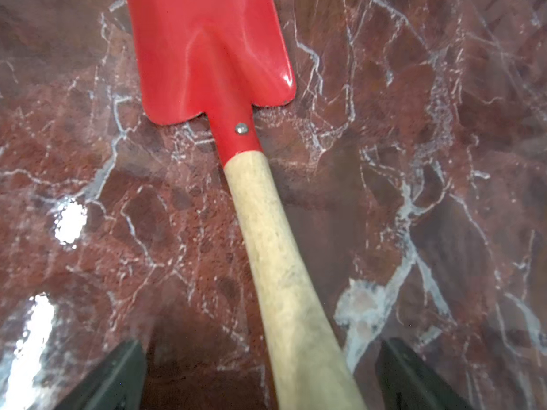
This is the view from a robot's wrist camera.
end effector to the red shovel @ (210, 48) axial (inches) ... 3.2
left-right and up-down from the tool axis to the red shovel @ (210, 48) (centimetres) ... 2.4 left and 7.9 up
